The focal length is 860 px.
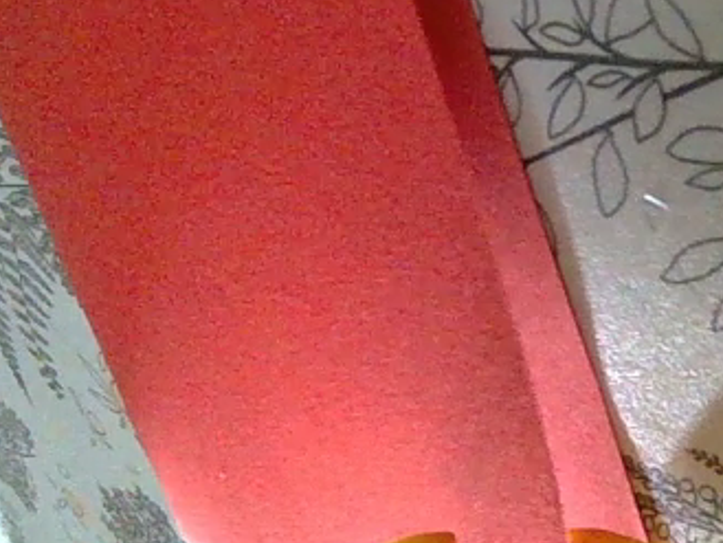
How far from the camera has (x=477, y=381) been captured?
0.092m

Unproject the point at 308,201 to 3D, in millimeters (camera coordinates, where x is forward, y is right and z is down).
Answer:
(98, -6, -8)

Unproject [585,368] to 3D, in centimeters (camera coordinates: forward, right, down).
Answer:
(8.0, 2.1, 0.9)

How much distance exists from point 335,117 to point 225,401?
0.209 ft

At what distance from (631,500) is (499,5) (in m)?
0.050

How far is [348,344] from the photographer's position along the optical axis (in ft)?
0.348

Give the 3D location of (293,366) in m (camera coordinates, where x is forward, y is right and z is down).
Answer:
(0.118, -0.009, 0.013)

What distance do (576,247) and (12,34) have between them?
0.095 metres

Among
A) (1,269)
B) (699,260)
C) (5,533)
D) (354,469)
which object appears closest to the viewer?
(699,260)

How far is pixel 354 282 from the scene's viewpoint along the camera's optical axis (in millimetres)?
99

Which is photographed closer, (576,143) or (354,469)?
(576,143)

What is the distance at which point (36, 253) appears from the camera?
0.562 feet

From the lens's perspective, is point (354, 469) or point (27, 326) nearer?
point (354, 469)

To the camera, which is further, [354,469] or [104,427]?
[104,427]

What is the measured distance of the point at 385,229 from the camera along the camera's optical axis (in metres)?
0.091

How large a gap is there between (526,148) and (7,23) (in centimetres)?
9.0

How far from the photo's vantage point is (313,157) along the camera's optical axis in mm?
94

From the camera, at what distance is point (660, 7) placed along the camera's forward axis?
5.8cm

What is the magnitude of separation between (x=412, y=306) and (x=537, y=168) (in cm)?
2.6

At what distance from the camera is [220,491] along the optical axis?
0.158 metres

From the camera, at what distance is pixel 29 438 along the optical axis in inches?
9.45

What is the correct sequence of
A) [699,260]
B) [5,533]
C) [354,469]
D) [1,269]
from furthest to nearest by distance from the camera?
[5,533], [1,269], [354,469], [699,260]
